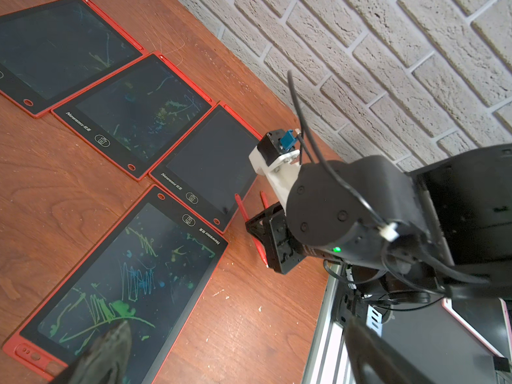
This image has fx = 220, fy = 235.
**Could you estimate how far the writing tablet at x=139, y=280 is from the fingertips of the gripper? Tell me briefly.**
Close to 0.222 metres.

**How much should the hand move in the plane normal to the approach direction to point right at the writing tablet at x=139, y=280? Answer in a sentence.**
Go 0.126 metres to the left and 0.118 metres down.

